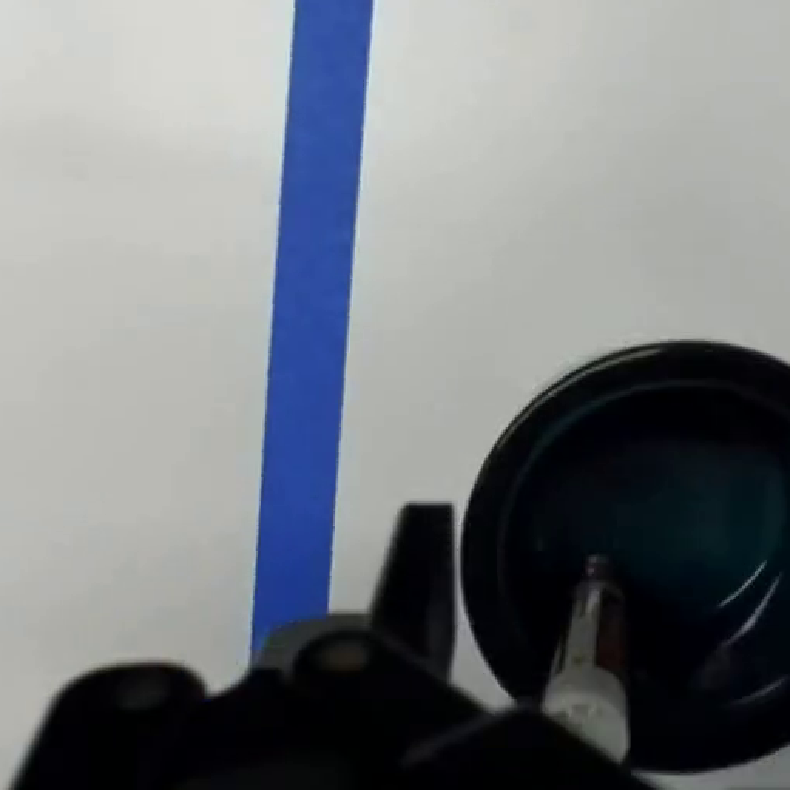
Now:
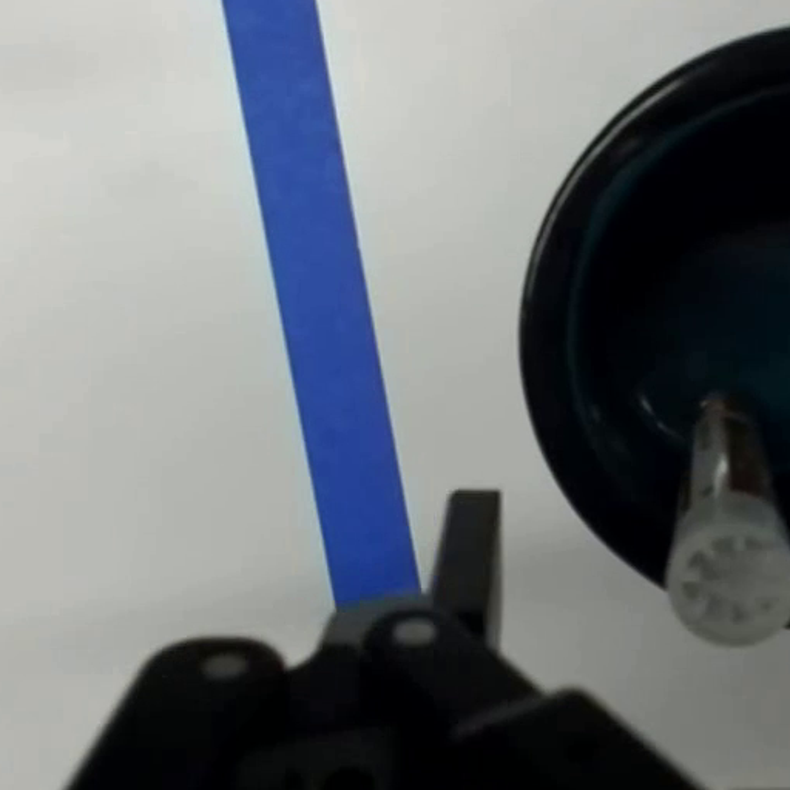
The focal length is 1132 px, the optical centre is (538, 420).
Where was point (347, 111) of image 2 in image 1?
[366, 263]
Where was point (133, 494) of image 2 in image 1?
[108, 522]
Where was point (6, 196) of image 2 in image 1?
[68, 257]
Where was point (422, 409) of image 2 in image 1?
[366, 510]
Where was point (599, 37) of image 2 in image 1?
[577, 259]
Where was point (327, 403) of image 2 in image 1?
[291, 487]
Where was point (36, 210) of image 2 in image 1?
[90, 274]
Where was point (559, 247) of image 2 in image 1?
[512, 454]
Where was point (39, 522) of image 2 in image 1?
[21, 526]
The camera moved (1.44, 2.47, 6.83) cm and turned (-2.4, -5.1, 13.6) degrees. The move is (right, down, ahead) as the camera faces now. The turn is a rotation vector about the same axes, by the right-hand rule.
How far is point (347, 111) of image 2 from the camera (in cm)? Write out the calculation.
In image 1: (366, 263)
Lens distortion: small
Without the rotation = (366, 263) rotated by (2.4, 5.1, -13.6) degrees = (429, 250)
Disparity in y = 250 - 111 = 139 px
Pixels from centre = 250 - 420 = -170 px
Depth = (focal length * move down - pixels from centre * move ahead) / disparity = (1132 * 2.47 - (-170) * 6.83) / 139 = (2796.04 - (-1161.1)) / 139 = 3957.14 / 139 = 28.5 cm
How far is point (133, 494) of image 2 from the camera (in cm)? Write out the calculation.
In image 1: (108, 522)
Lens distortion: small
Without the rotation = (108, 522) rotated by (2.4, 5.1, -13.6) degrees = (250, 556)
Disparity in x = 250 - 133 = 117 px
Pixels from centre = 250 - 538 = -288 px
Depth = (focal length * move right - pixels from centre * move ahead) / disparity = (1132 * 1.44 - (-288) * 6.83) / 117 = (1630.08 - (-1967.04)) / 117 = 3597.12 / 117 = 30.7 cm
